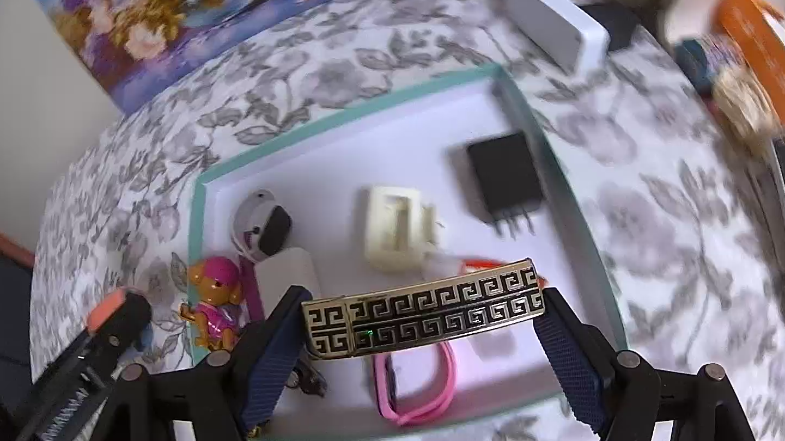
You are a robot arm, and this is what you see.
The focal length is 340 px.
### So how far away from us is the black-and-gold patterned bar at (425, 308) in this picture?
3.9 in

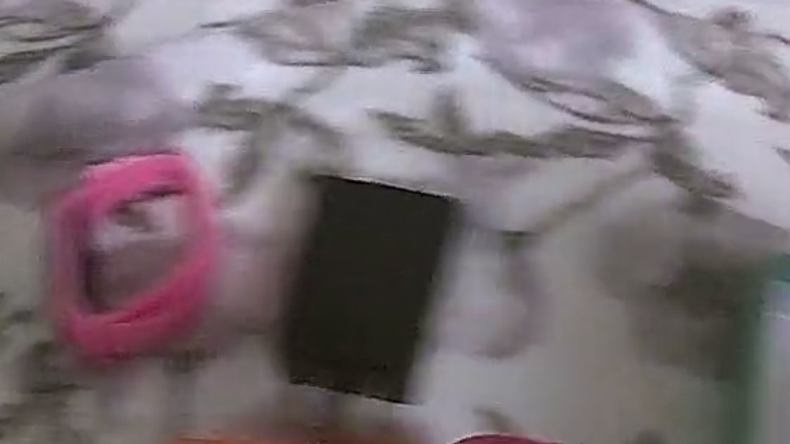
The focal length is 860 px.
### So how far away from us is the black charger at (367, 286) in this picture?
8.6 in

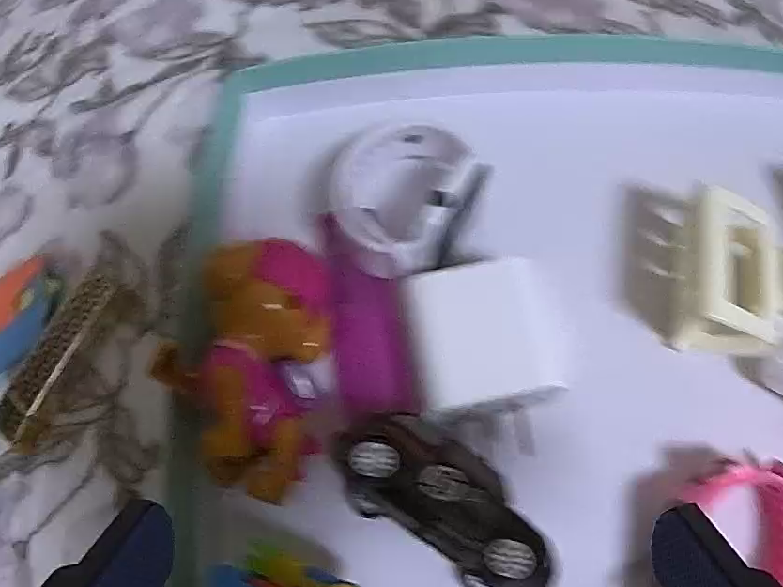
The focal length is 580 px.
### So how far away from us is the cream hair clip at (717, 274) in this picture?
6.3 in

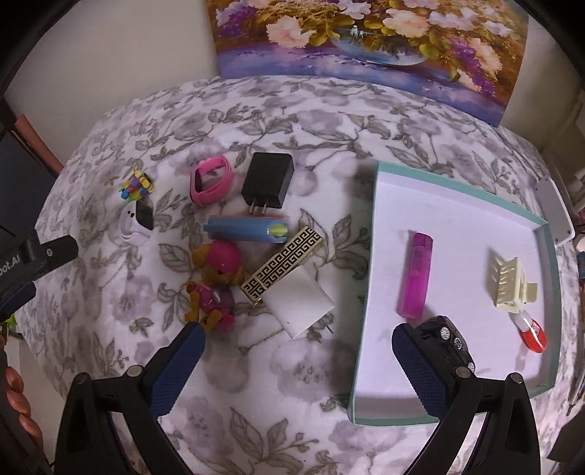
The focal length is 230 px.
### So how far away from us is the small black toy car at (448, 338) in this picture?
5.3 in

